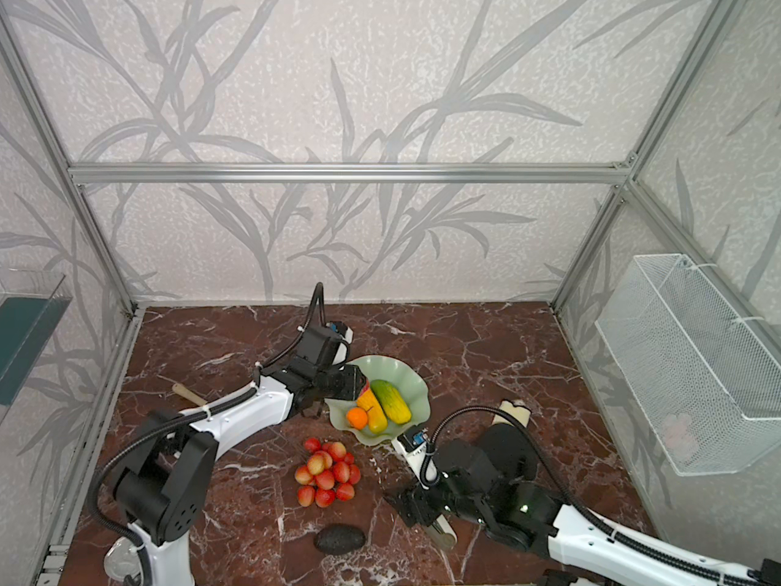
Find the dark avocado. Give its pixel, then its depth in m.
(334, 539), 0.801 m
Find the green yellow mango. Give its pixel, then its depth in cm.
(396, 408), 97.8 cm
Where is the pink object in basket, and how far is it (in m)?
(679, 435), 0.748 m
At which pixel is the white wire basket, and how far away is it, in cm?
(697, 410), 79.3 cm
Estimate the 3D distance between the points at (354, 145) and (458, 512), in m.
0.728
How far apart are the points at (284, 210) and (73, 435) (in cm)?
70.7
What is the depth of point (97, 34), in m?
0.779
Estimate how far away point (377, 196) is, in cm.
103.4
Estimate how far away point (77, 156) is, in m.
0.941
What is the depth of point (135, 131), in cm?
91.6
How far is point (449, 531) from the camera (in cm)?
83.9
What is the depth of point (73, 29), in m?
0.771
